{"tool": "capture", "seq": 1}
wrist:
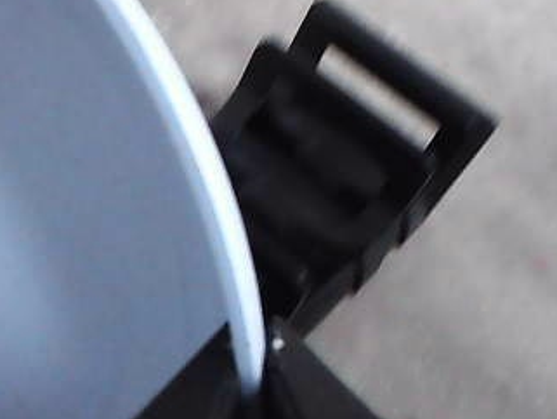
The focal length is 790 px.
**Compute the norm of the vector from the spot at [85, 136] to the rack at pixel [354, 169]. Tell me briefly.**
28.2 cm or so.

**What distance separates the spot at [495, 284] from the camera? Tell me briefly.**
Approximately 44.5 cm.

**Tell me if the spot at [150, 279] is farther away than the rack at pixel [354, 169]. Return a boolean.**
false

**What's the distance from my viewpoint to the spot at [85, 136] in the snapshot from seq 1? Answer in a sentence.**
It's roughly 14.1 cm from the lens.

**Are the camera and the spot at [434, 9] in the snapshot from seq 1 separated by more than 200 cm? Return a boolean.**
false

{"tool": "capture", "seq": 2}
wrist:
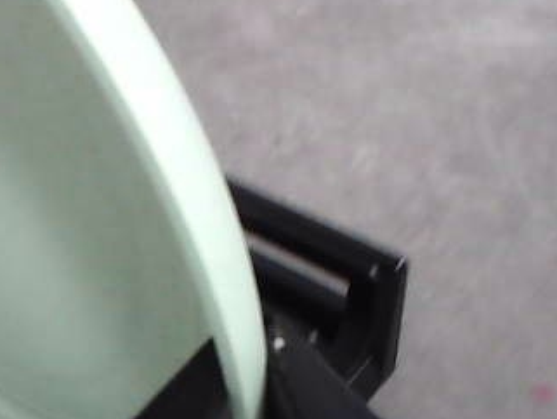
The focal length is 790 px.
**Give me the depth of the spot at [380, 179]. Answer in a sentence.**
I'd estimate 54.1 cm.

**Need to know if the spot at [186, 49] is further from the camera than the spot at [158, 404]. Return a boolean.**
true

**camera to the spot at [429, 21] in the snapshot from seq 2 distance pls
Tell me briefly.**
Close to 71.9 cm.

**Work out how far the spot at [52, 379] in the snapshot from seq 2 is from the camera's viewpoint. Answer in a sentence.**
Its depth is about 17.3 cm.

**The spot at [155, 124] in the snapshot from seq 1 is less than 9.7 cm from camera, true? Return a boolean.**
false

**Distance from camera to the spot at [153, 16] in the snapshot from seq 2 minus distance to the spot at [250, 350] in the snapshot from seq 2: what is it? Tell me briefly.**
63.3 cm.

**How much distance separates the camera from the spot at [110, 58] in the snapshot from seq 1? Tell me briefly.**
Around 13.0 cm.

